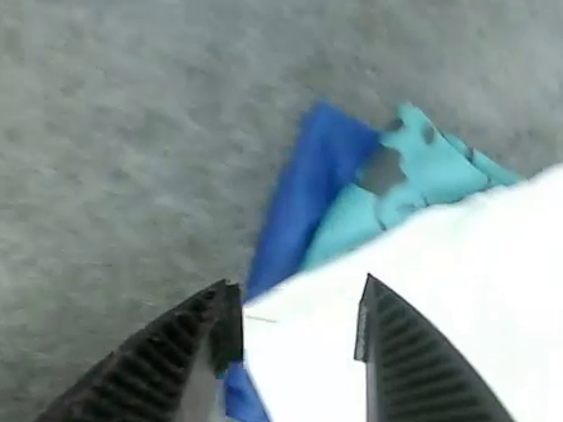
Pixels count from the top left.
Query: The surface at <285, 13> is how far from the camera? In metres, please. No need to be exact.
Result: 0.27 m from the camera.
Query: distance from the surface at <518, 136> to the surface at <265, 163>? In metres, please. No need to be exact.
Result: Roughly 0.14 m in a straight line.
Query: Estimate the camera's range to the surface at <265, 163>. In metres, please. No need to be exact.
Result: That's 0.27 m.
